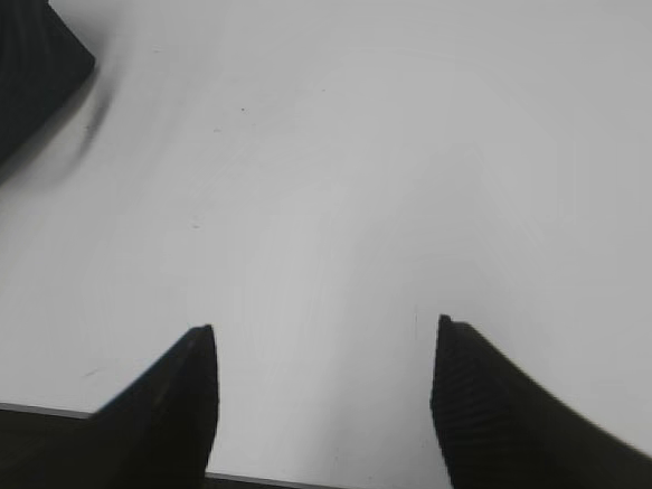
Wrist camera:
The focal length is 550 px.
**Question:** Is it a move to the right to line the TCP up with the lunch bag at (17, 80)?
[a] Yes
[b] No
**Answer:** b

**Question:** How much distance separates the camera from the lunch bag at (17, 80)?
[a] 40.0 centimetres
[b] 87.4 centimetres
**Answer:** a

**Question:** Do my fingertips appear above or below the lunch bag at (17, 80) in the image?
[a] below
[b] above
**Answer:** a

